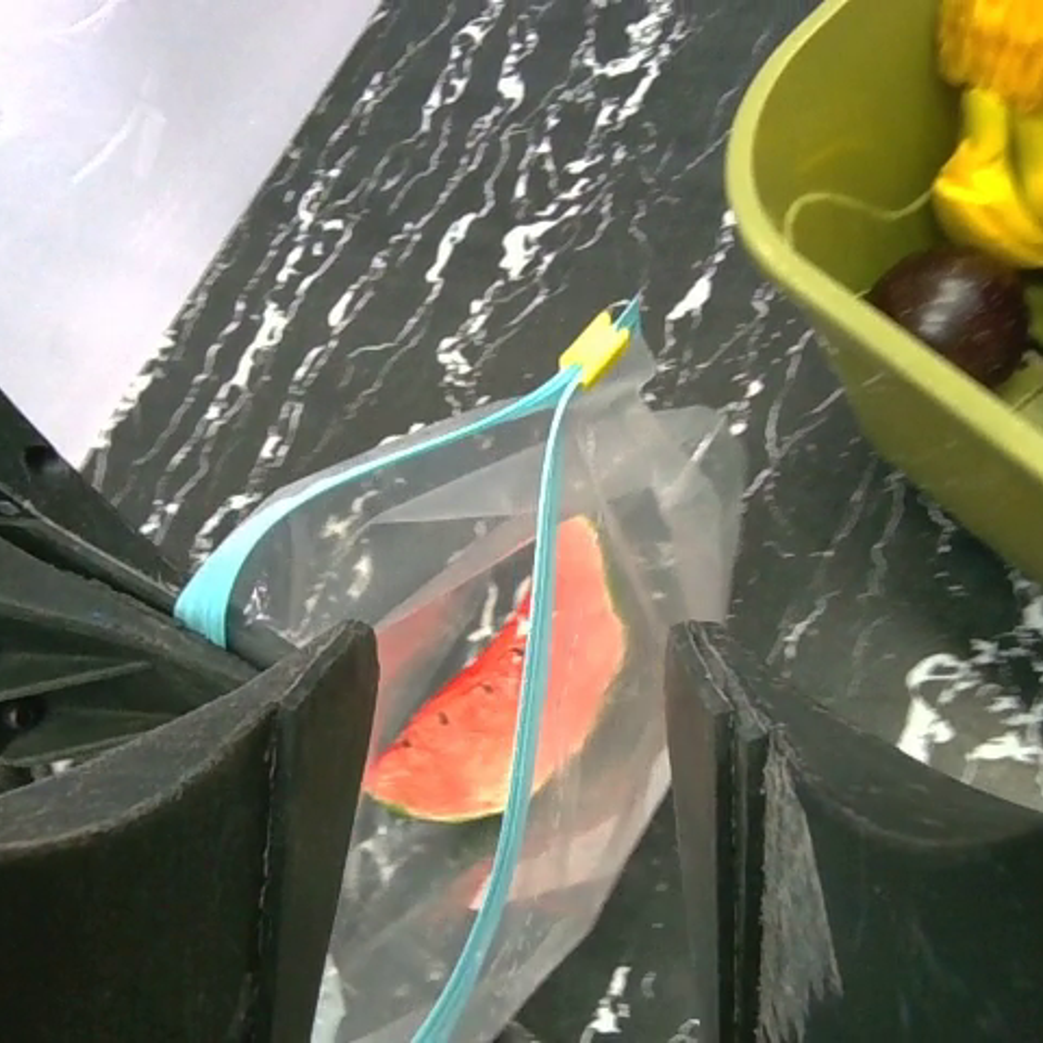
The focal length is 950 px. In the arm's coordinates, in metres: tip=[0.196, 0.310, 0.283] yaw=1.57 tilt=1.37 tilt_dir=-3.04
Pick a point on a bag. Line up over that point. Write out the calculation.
Bag: at (513, 531)
Where the gripper would land: (834, 852)
Gap right in the image ≈ -0.028 m
Gap up in the image ≈ 0.048 m
Image right, in the arm's axes = (cos(yaw), sin(yaw)) = (cos(1.57), sin(1.57)) = (0.001, 1.000)
Image up, in the arm's axes = (-sin(yaw), cos(yaw)) = (-1.000, 0.001)
Move = gap right × image right + gap up × image up = -0.028 × (0.001, 1.000) + 0.048 × (-1.000, 0.001) = (-0.048, -0.028) m
Target = tip + move = (0.196, 0.310) + (-0.048, -0.028) = (0.148, 0.282) m
Distance to move = √((-0.048)² + (-0.028)²) = 0.056 m
Lined up before moving (within 0.02 m)? 0.056 ≥ 0.02, so no
